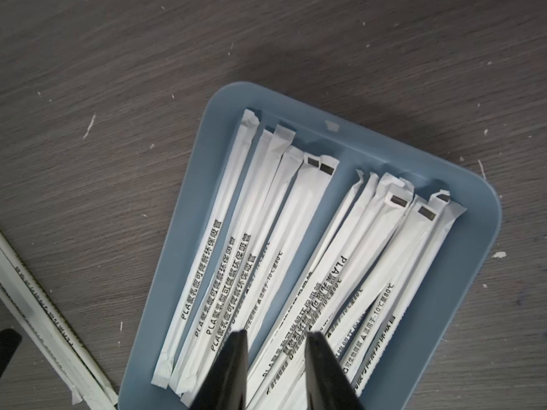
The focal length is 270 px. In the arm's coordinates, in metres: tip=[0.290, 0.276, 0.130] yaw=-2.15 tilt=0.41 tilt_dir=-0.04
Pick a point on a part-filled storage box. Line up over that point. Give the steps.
Part-filled storage box: pixel (446, 282)
Spot straight below the gripper: (317, 247)
Error right in the image: about 0.085 m
Error up in the image: about -0.014 m
Image right, in the arm's axes = (cos(yaw), sin(yaw)) = (cos(-2.15), sin(-2.15)) = (-0.547, -0.837)
Image up, in the arm's axes = (-sin(yaw), cos(yaw)) = (0.837, -0.547)
Move = error right * image right + error up * image up = 0.085 * (-0.547, -0.837) + (-0.014) * (0.837, -0.547) = (-0.058, -0.063) m
New position = tip + move = (0.290, 0.276) + (-0.058, -0.063) = (0.232, 0.213) m
Distance to move = sqrt((-0.058)^2 + (-0.063)^2) = 0.086 m
Already lined up (within 0.02 m)? 0.086 >= 0.02, so no
